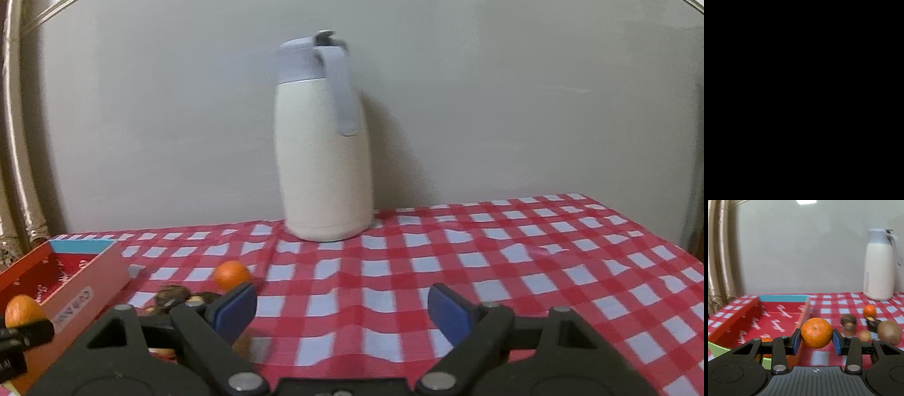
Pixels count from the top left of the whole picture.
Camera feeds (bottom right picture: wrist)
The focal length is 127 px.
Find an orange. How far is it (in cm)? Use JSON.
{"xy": [816, 332], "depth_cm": 13.1}
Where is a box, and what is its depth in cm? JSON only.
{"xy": [782, 301], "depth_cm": 36.7}
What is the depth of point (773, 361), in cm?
6.7
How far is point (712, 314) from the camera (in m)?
0.510
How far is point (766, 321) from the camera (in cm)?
33.4
